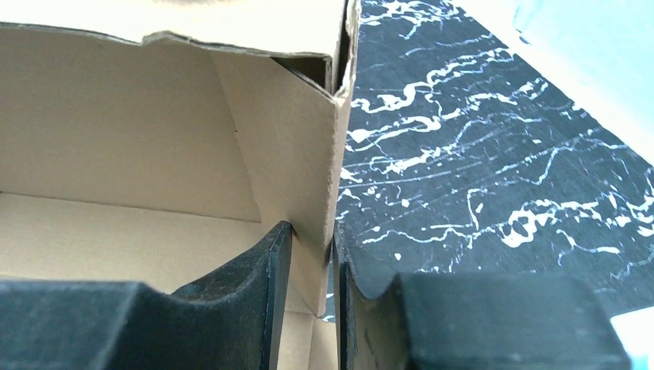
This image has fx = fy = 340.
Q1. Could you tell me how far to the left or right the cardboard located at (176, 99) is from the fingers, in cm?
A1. For the cardboard located at (176, 99): 5.6 cm to the left.

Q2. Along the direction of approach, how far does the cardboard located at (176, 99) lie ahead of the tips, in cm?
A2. Approximately 3.9 cm.

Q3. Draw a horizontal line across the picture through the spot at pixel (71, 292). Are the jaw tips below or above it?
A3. In the picture, the jaw tips are above the spot at pixel (71, 292).

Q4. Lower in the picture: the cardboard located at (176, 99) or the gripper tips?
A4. The gripper tips are lower in the picture.

